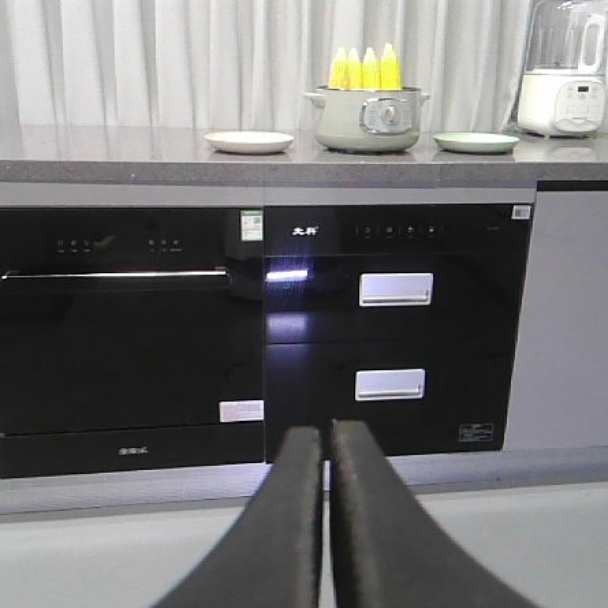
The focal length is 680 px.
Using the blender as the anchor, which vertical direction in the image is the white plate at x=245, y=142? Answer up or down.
down

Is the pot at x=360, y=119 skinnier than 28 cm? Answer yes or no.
yes

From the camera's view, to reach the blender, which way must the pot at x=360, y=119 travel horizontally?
right

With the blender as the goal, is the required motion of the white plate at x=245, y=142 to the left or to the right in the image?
right

